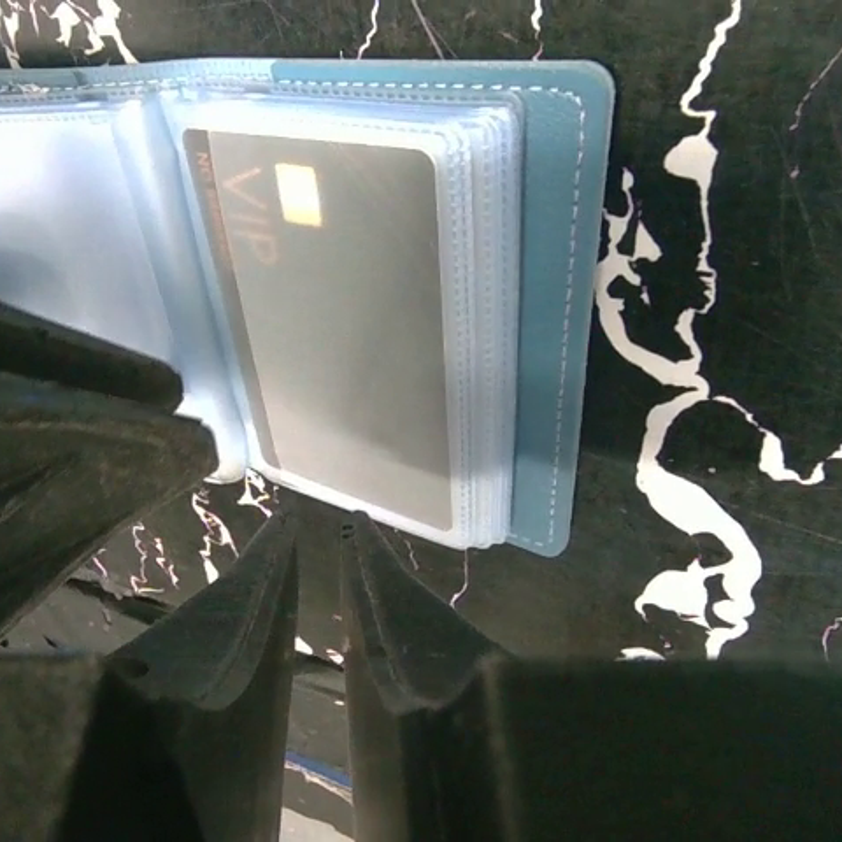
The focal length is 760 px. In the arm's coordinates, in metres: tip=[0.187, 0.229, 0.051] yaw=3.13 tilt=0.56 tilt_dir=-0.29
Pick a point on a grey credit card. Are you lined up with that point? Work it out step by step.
Grey credit card: pixel (321, 206)
Going straight down, the gripper lands at: (377, 447)
Offset right in the image ≈ -0.014 m
Offset up in the image ≈ 0.053 m
Image right, in the arm's axes = (cos(yaw), sin(yaw)) = (cos(3.13), sin(3.13)) = (-1.000, 0.012)
Image up, in the arm's axes = (-sin(yaw), cos(yaw)) = (-0.012, -1.000)
Move = offset right * image right + offset up * image up = -0.014 * (-1.000, 0.012) + 0.053 * (-0.012, -1.000) = (0.013, -0.053) m
Target = tip + move = (0.187, 0.229) + (0.013, -0.053) = (0.200, 0.176) m
Length of the move = sqrt(0.013^2 + (-0.053)^2) = 0.055 m
Lined up (within 0.02 m)? 0.055 >= 0.02, so no
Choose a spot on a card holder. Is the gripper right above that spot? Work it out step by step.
Card holder: pixel (265, 218)
Going straight down, the gripper lands at: (377, 447)
Offset right in the image ≈ -0.027 m
Offset up in the image ≈ 0.048 m
Image right, in the arm's axes = (cos(yaw), sin(yaw)) = (cos(3.13), sin(3.13)) = (-1.000, 0.012)
Image up, in the arm's axes = (-sin(yaw), cos(yaw)) = (-0.012, -1.000)
Move = offset right * image right + offset up * image up = -0.027 * (-1.000, 0.012) + 0.048 * (-0.012, -1.000) = (0.026, -0.048) m
Target = tip + move = (0.187, 0.229) + (0.026, -0.048) = (0.213, 0.181) m
Length of the move = sqrt(0.026^2 + (-0.048)^2) = 0.055 m
Lined up (within 0.02 m)? 0.055 >= 0.02, so no
